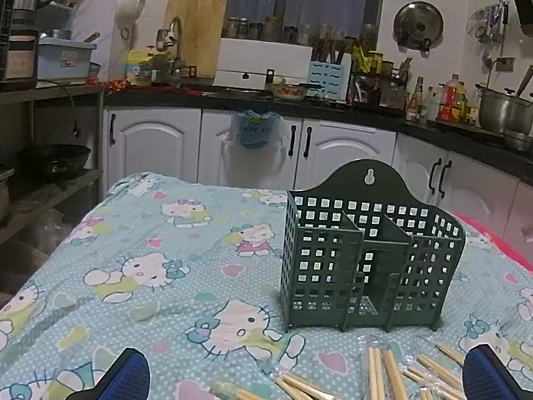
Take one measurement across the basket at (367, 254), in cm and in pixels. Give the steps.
Physical size ≈ 17.7 cm
Edge pixels: (370, 327), (376, 160)
Apparent size = √((376 − 370)² + (327 − 160)²) = 167 px
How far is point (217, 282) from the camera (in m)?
0.440
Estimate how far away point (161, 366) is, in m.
0.288
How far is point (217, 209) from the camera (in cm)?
67.1
